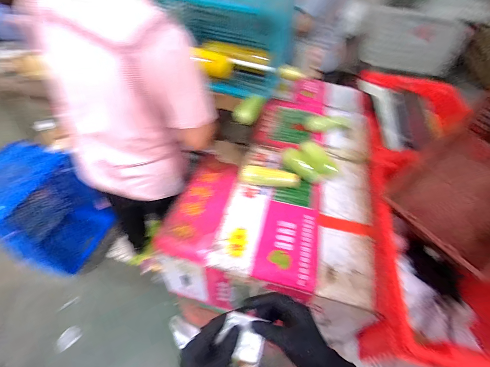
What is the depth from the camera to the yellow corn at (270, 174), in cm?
80.7
